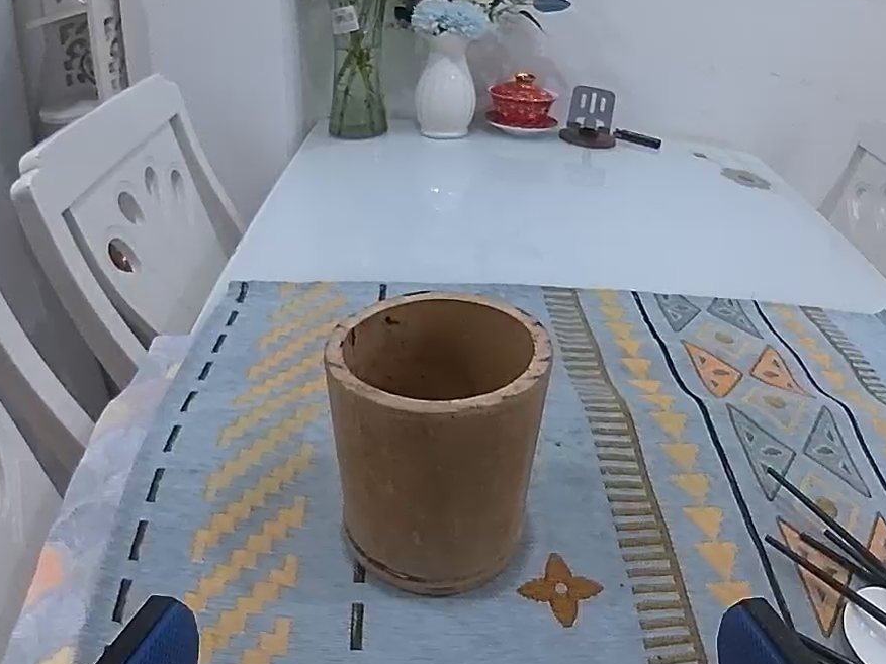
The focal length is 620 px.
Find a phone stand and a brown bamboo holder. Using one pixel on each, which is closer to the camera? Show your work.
Phone stand: at (593, 116), depth ≈ 88.6 cm
Brown bamboo holder: at (438, 445), depth ≈ 23.9 cm
Comparison: 23.9 < 88.6
Closer to the camera: brown bamboo holder
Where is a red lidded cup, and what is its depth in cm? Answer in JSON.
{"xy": [524, 101], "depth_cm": 86.4}
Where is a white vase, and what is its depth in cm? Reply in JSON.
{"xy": [443, 91], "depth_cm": 84.1}
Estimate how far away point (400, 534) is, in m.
0.280
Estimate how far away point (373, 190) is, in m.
0.723
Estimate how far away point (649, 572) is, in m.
0.322
